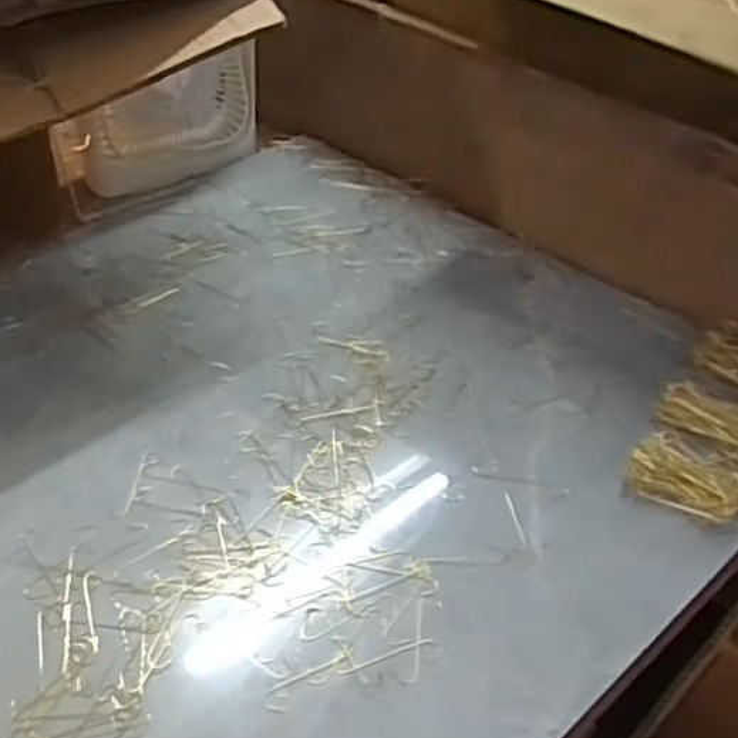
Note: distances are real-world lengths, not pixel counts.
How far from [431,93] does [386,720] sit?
59.9 centimetres

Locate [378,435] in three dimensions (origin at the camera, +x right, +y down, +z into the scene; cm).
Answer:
(0.5, 5.1, 60.1)

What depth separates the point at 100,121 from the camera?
2.716 ft

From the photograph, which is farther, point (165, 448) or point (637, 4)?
point (637, 4)

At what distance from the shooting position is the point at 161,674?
1.404 ft

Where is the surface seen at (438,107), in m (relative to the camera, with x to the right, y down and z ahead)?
(0.059, -0.241, 0.829)

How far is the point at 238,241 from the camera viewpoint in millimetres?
791

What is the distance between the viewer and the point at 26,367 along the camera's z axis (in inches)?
24.75

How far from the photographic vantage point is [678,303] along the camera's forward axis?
0.774m

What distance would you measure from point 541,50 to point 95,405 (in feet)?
1.492

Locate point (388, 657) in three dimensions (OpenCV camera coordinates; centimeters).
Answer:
(1.1, 16.7, 45.8)

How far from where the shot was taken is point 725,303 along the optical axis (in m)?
0.737

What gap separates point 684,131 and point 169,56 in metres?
0.384

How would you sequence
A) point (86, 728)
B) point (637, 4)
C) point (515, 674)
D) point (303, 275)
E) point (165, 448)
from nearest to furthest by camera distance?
1. point (86, 728)
2. point (515, 674)
3. point (165, 448)
4. point (637, 4)
5. point (303, 275)

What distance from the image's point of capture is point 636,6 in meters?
0.620

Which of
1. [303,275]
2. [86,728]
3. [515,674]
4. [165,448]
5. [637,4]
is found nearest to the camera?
[86,728]

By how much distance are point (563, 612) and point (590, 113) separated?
0.422 meters

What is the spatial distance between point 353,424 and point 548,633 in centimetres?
20.7

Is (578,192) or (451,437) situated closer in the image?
(451,437)

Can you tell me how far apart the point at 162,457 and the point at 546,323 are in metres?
0.349

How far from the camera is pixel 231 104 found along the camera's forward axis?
2.981 feet

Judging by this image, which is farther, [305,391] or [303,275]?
[303,275]

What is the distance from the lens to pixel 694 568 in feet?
1.733
